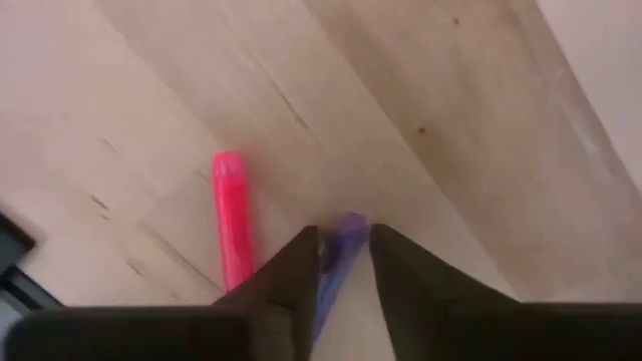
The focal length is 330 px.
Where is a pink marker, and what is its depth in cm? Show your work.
Location: (228, 169)
Edge pixels: (218, 222), (249, 219)
Size in the image = √((249 - 218)² + (222 - 219)²) = 31 px
Real size ≈ 1.0 cm
Distance from the camera = focal length · real size / size in the image = 330 · 1.0 / 31 = 10.6 cm
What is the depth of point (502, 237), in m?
0.106
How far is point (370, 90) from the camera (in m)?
0.093
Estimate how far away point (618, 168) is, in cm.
9.5
